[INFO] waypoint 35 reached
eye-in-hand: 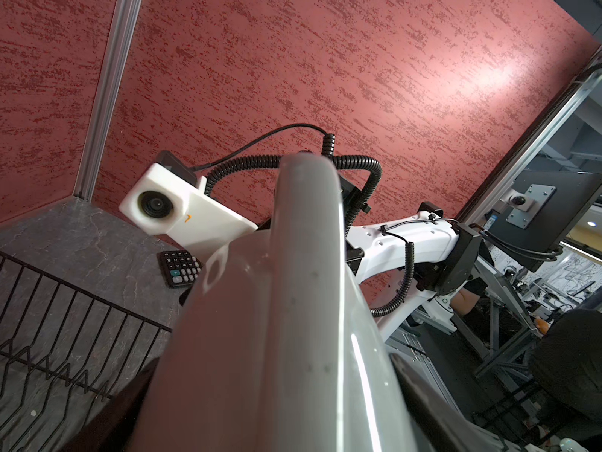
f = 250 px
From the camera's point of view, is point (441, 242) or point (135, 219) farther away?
Point (441, 242).
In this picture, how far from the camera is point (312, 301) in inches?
2.6 inches.
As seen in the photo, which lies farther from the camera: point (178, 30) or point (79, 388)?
Point (178, 30).
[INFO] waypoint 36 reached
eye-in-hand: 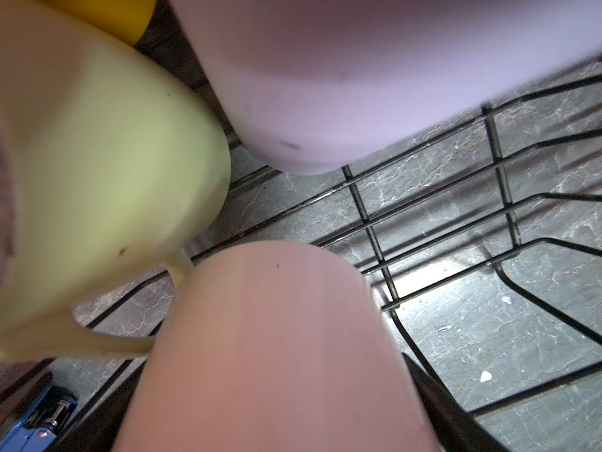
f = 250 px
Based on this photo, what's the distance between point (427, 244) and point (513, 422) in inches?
6.4 inches.
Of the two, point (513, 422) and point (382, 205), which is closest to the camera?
Point (382, 205).
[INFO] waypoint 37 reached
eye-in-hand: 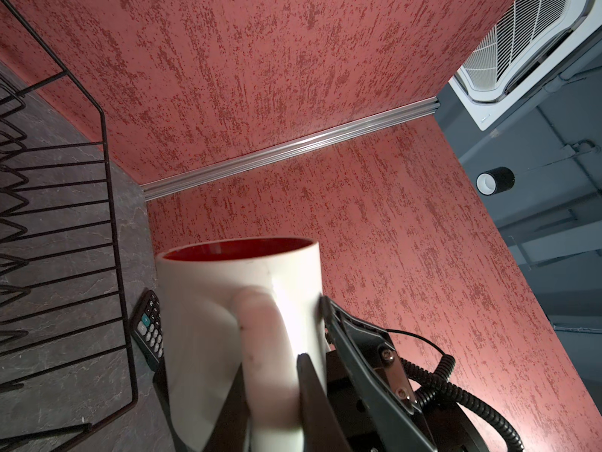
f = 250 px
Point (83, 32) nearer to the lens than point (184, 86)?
Yes.
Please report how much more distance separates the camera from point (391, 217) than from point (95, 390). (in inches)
17.9 inches.
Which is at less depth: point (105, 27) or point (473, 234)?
Point (105, 27).
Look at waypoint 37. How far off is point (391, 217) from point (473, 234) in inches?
9.2 inches.
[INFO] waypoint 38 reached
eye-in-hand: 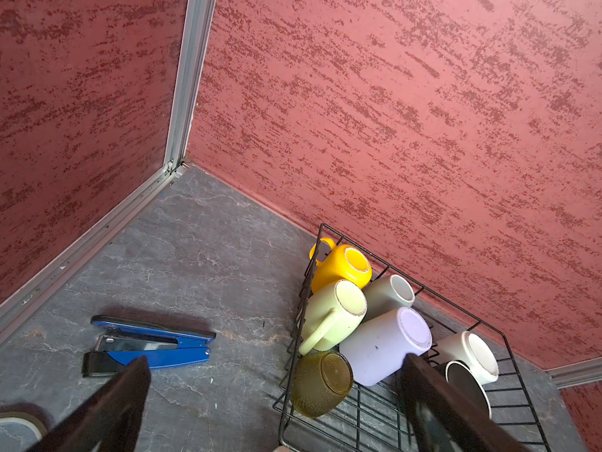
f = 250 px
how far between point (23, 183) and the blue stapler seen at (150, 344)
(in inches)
9.1 inches.
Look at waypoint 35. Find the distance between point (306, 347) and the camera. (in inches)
2.4 inches.
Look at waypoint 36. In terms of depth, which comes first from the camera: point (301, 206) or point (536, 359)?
Point (301, 206).
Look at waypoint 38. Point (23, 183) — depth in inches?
10.2 inches.
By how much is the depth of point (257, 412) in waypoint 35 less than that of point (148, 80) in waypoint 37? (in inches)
14.4 inches.
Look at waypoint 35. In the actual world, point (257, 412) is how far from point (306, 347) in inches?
0.7 inches.
